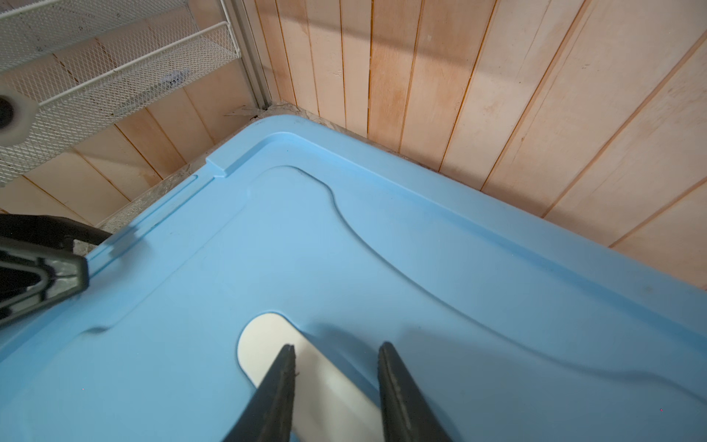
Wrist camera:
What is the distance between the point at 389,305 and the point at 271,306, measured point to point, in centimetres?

5.3 centimetres

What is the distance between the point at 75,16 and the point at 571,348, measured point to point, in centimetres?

55.9 centimetres

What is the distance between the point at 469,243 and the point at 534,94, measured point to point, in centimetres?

22.9 centimetres

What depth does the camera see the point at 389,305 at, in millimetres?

107 millimetres

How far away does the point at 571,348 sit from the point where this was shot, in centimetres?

9.5 centimetres

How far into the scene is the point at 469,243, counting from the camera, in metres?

0.121 metres

